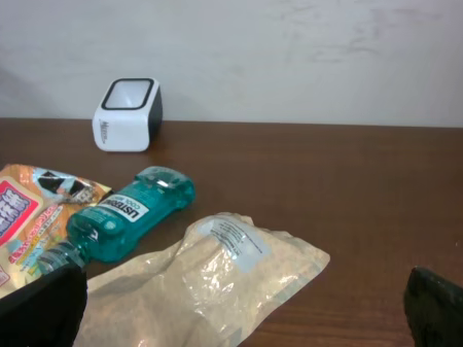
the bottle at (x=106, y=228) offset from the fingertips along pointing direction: 19.3cm.
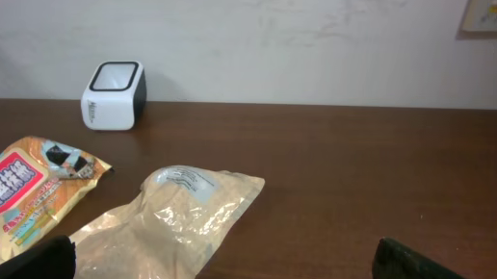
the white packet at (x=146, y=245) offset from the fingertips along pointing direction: 14.8cm.
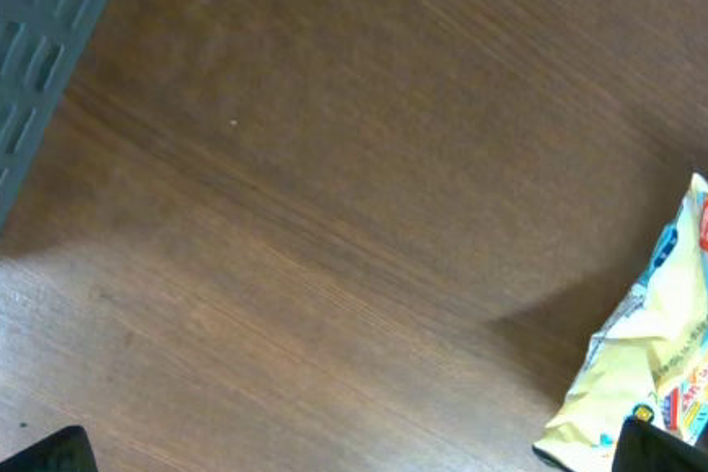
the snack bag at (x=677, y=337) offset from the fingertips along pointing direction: 19.9cm.
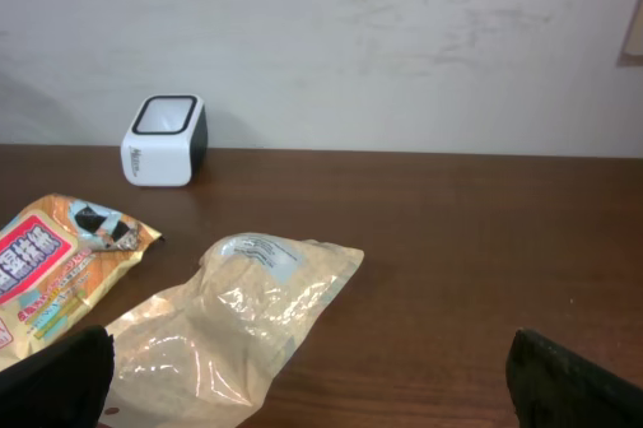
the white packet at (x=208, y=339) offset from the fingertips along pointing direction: 14.8cm.
